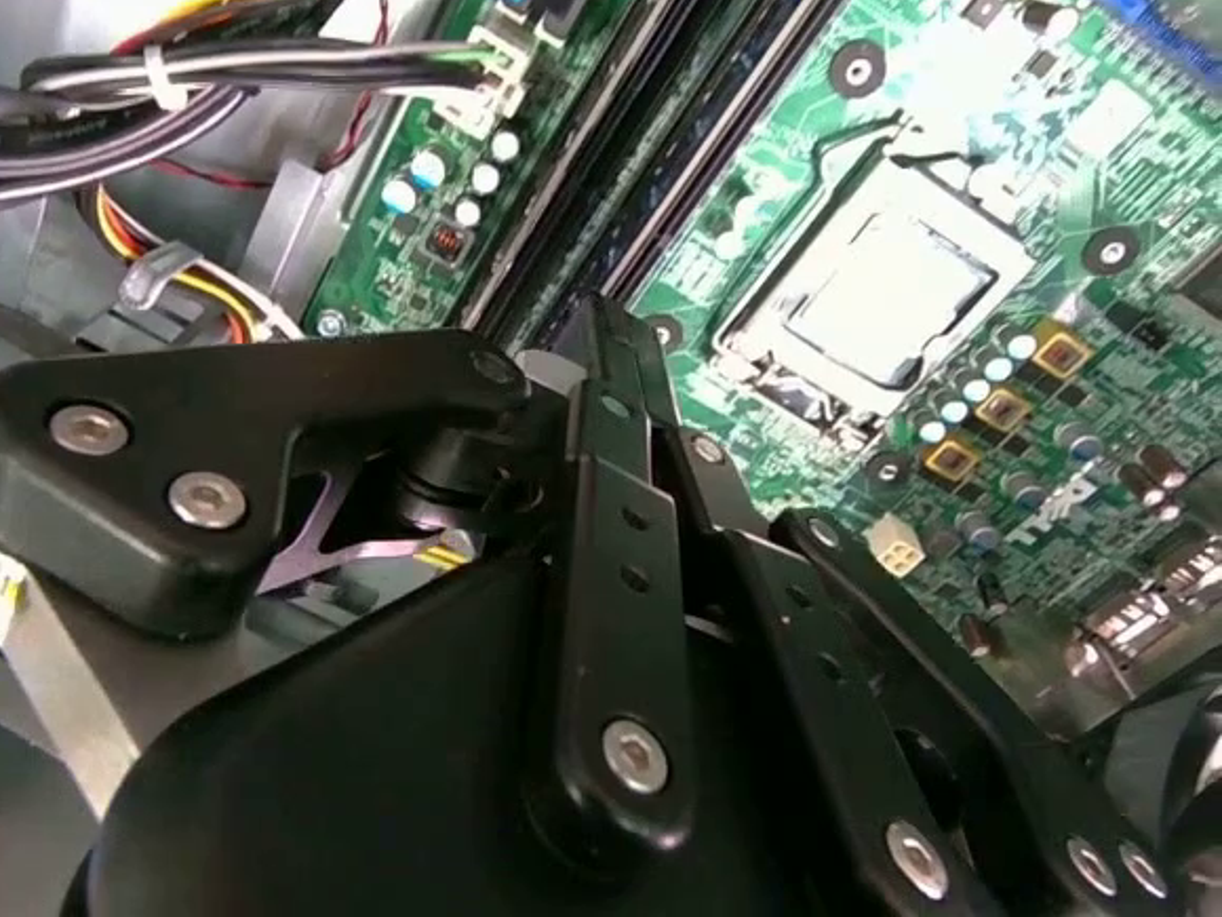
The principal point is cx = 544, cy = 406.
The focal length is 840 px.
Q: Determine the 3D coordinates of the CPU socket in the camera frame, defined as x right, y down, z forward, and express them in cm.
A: 8.1, -3.1, 19.4
